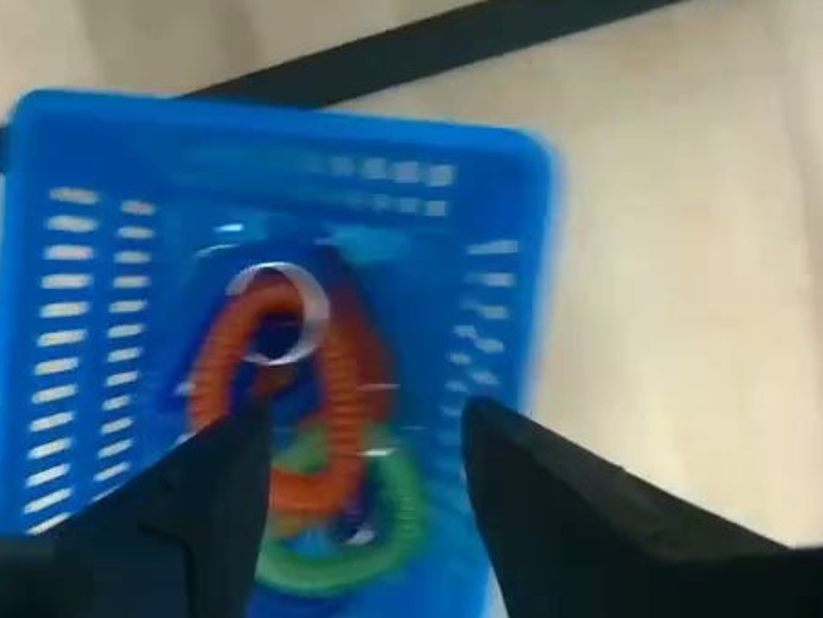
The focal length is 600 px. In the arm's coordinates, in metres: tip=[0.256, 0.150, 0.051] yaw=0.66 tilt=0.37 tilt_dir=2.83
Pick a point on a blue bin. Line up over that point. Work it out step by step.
Blue bin: at (74, 293)
Going straight down, the gripper lands at: (407, 366)
Error right in the picture: about -0.080 m
Error up in the picture: about 0.022 m
Picture right, in the arm's axes = (cos(yaw), sin(yaw)) = (cos(0.66), sin(0.66)) = (0.790, 0.613)
Picture up, in the arm's axes = (-sin(yaw), cos(yaw)) = (-0.613, 0.790)
Move = error right * picture right + error up * picture up = -0.080 * (0.790, 0.613) + 0.022 * (-0.613, 0.790) = (-0.077, -0.032) m
Target = tip + move = (0.256, 0.150) + (-0.077, -0.032) = (0.179, 0.118) m
Length of the move = sqrt((-0.077)^2 + (-0.032)^2) = 0.083 m
Lined up already (within 0.02 m)? 0.083 >= 0.02, so no
